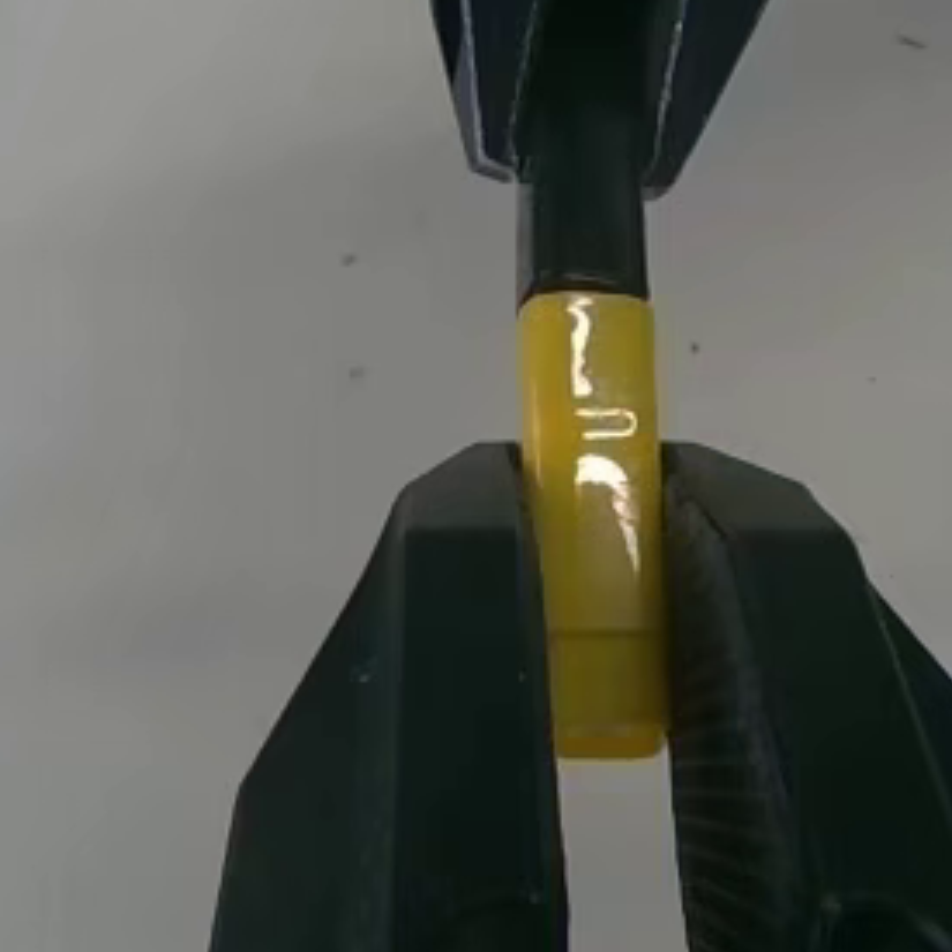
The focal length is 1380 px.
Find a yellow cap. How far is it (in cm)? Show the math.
Pixel: (597, 534)
Edge pixels: (582, 291), (607, 757)
Apparent size = sqrt((607 - 582)^2 + (757 - 291)^2) = 467 px
Actual size: about 3.4 cm
Distance = focal length * actual size / apparent size = 1380 * 3.4 / 467 = 10.0 cm
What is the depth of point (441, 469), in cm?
9.6
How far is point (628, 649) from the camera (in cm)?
9.4
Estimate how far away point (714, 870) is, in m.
0.074
